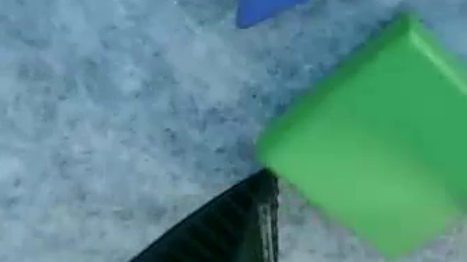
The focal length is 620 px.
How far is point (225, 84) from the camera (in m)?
0.108
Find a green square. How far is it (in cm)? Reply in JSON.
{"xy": [399, 144], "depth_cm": 10.0}
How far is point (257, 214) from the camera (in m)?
0.113
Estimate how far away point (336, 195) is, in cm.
10.7
